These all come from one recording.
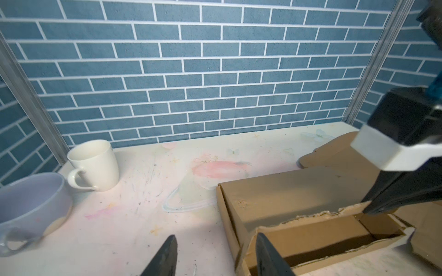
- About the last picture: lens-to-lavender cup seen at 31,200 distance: 13 inches
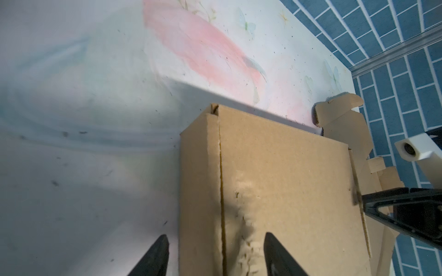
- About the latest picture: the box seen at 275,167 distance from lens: 6 inches
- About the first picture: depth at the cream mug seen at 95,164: 13 inches
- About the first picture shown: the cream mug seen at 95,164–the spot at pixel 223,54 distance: 18 inches
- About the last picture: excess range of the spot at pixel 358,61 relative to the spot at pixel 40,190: 20 inches
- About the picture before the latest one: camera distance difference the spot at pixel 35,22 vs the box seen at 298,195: 4 inches
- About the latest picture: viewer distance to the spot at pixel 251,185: 5 inches
